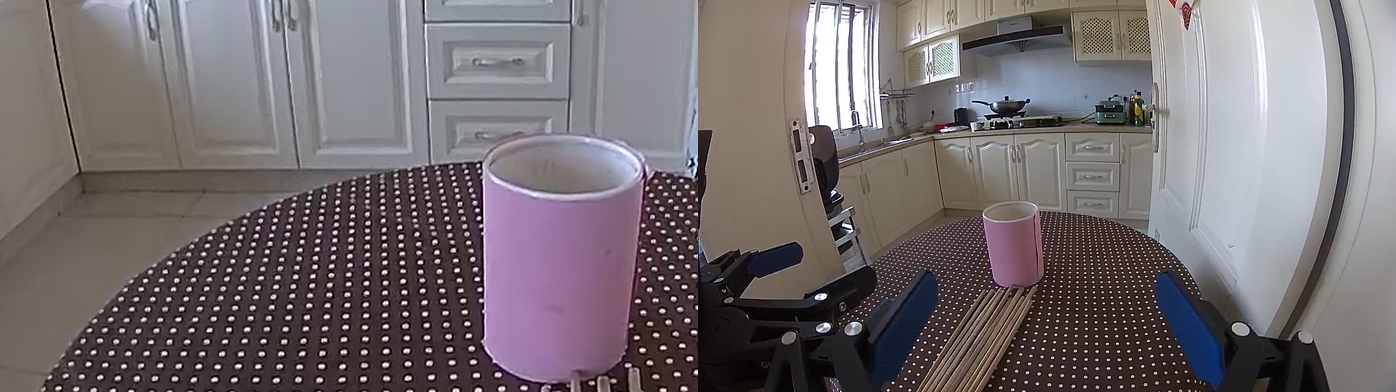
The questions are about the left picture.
The pink cylindrical cup at <561, 273> is roughly 0.076 meters across.
The pink cylindrical cup at <561, 273> appears at a camera distance of 0.346 meters.
The physical length of the pink cylindrical cup at <561, 273> comes to roughly 0.132 meters.
